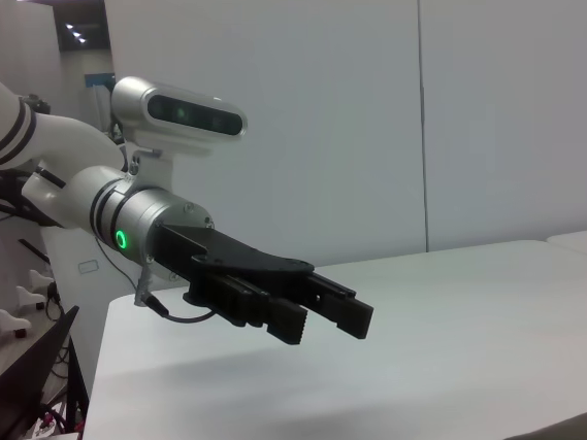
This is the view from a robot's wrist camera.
Question: Say whether the spot at pixel (153,33) sits closer to the lens than the stand near (72,240) does.
Answer: yes

Question: Say whether the spot at pixel (502,421) sits closer to the lens than the spot at pixel (503,24) does.
Answer: yes

Question: Say whether the spot at pixel (293,64) sits closer to the lens than the spot at pixel (14,269) does.
Answer: yes

Question: Say whether the spot at pixel (192,20) sits closer to the lens than the spot at pixel (460,407) does.
Answer: no

Question: Compute the norm of the vector from the spot at pixel (503,24) to the stand near (72,240).
Answer: about 119.5 cm

Question: Estimate the distance that separates the spot at pixel (192,20) and the spot at pixel (502,421).
Answer: about 58.7 cm

